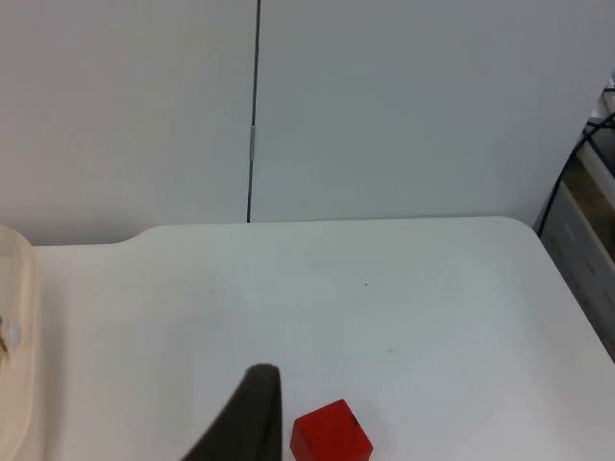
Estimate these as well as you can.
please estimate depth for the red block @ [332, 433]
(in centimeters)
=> 48.9 centimeters.
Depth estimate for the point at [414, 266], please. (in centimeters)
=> 72.2 centimeters.
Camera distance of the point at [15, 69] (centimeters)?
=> 54.7 centimeters.
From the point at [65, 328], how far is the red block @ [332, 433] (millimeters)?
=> 294 millimeters.
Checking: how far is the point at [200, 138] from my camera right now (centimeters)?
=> 63.6 centimeters.
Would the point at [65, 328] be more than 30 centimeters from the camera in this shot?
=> Yes.
